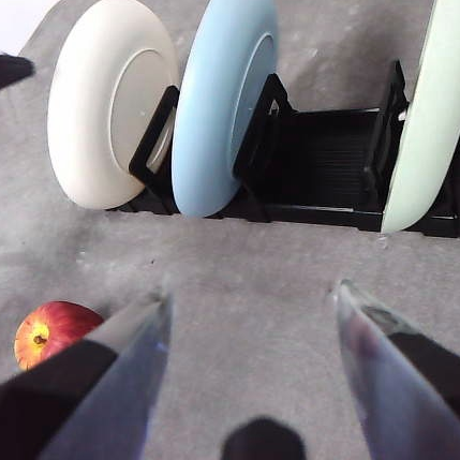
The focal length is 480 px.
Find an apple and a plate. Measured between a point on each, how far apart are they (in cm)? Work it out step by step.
Apple: pixel (58, 323), depth ≈ 41.0 cm
Plate: pixel (117, 63), depth ≈ 41.1 cm
Offset in the image plane ≈ 22.5 cm
Depth offset = 41.1 - 41.0 = 0.1 cm
Straight-line distance = √(offset in the image plane² + depth offset²) = √(22.5² + 0.1²) = 22.5 cm
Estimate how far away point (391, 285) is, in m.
0.356
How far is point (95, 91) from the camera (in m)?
0.397
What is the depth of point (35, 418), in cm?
6.3
